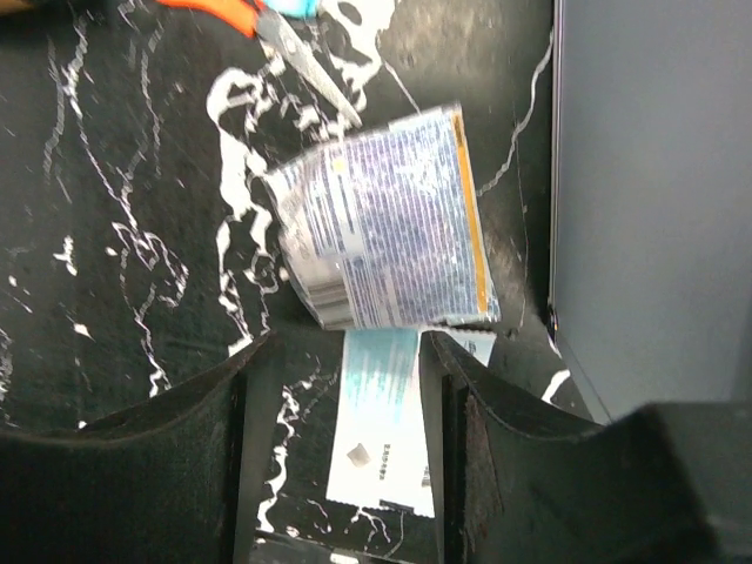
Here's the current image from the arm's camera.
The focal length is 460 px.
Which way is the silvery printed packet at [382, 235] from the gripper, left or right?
right
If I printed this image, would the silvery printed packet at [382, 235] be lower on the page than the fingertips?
no
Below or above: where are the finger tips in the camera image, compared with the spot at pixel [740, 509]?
above
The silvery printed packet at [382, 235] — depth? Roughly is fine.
16 cm
